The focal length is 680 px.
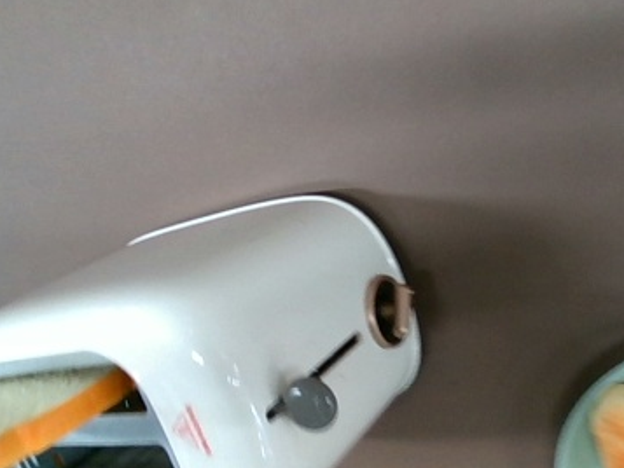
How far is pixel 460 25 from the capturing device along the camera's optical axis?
13.06 inches

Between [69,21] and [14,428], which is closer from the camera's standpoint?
[14,428]

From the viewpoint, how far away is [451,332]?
387 mm

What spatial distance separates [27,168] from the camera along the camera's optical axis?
1.778 ft

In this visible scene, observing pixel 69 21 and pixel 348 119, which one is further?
pixel 69 21

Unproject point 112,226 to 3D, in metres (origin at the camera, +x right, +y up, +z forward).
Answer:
(-0.146, 0.005, 0.512)

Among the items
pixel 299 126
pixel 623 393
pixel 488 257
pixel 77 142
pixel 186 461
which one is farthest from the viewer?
pixel 77 142

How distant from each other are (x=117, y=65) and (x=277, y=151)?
0.128 m

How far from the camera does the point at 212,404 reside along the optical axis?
269 mm

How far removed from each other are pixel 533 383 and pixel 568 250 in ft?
0.274

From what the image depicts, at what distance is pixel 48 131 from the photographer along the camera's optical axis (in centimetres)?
51.5

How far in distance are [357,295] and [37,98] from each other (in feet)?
1.008

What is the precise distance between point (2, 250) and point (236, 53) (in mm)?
316

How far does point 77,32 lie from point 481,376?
1.119 feet

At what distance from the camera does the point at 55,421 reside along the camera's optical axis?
0.295 m

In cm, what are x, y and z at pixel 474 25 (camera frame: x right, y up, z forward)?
(7.8, 10.0, 32.8)

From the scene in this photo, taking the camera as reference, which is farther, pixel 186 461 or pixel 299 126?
pixel 299 126

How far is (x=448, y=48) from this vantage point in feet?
1.111

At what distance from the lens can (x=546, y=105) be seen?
0.321 metres

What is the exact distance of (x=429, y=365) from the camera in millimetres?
403

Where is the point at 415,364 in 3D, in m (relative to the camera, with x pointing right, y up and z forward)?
(0.059, -0.074, 0.375)

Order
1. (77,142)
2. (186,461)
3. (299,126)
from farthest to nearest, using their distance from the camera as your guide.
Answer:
(77,142) > (299,126) > (186,461)

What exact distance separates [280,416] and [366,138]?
0.170m
